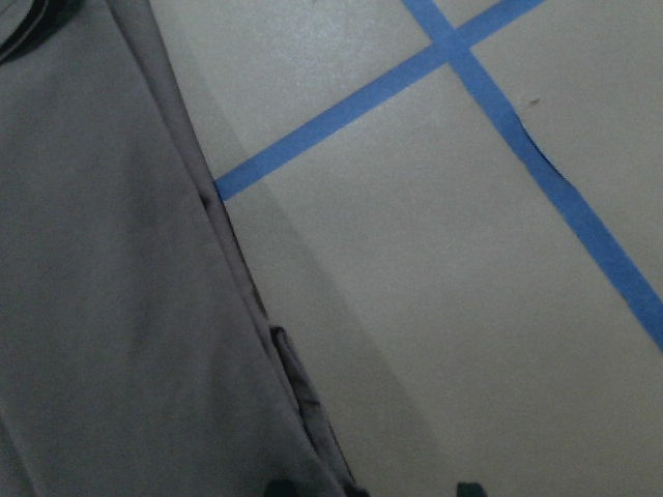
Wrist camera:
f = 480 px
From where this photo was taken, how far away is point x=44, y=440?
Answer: 185mm
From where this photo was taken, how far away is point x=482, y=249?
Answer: 172mm
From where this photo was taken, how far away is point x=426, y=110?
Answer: 187mm
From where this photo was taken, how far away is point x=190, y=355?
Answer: 180mm
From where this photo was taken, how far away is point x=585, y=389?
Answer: 158mm
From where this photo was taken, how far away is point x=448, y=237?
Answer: 175mm
